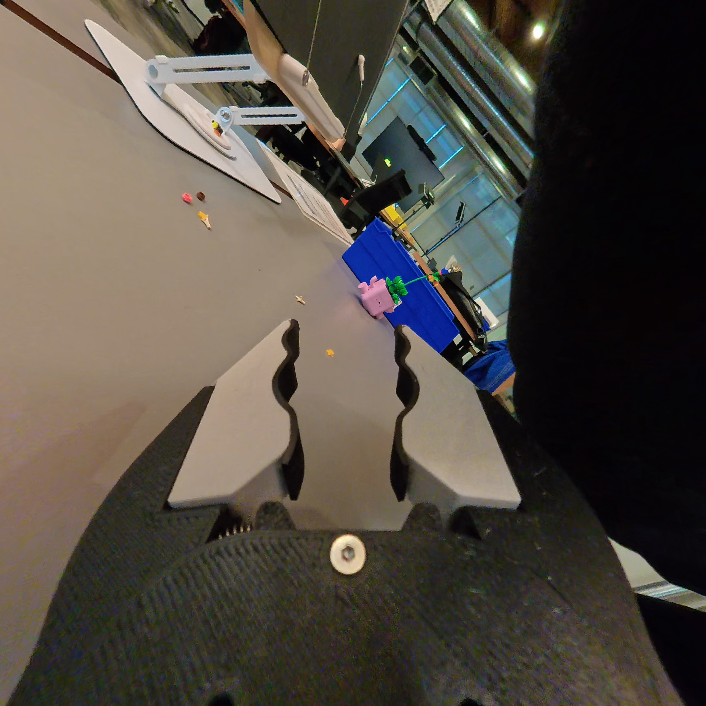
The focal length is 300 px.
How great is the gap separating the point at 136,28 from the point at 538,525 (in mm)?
4045

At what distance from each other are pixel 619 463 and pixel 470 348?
205.3cm

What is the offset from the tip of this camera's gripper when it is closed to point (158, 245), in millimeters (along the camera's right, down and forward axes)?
(-135, -60, 53)

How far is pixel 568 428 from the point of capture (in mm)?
94

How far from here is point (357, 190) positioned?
9.282 feet

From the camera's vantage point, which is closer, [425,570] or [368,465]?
[425,570]

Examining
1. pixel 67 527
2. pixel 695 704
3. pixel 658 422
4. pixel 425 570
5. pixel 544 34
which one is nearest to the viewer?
pixel 425 570

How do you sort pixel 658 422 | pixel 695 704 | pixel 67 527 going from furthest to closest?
pixel 695 704
pixel 67 527
pixel 658 422

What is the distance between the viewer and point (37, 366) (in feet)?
0.375

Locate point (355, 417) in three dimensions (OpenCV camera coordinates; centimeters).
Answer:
(0.2, 6.2, 28.5)

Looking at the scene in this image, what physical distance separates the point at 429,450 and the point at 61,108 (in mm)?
324

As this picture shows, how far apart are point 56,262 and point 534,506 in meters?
0.212

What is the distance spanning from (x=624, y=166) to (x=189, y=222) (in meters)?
0.283

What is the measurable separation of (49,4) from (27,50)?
0.127 meters

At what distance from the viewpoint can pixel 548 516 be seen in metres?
0.060

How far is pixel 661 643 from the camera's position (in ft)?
0.650

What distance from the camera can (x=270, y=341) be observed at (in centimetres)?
11.5

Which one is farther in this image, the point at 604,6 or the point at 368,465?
the point at 368,465

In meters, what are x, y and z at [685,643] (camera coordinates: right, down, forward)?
(0.215, 0.188, 0.192)

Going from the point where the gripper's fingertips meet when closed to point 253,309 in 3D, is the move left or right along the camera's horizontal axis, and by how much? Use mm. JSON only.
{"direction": "left", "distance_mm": 85}

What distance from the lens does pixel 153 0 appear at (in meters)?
3.032

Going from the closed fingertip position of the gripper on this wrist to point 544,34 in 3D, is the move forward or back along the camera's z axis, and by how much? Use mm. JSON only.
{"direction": "forward", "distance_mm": 3381}

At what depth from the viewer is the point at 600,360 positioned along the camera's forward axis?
0.077 metres

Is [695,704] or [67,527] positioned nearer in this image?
[67,527]

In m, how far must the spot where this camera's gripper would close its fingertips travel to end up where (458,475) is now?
0.098

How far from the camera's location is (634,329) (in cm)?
6.8

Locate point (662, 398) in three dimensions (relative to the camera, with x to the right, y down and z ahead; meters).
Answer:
(0.075, 0.011, 0.072)
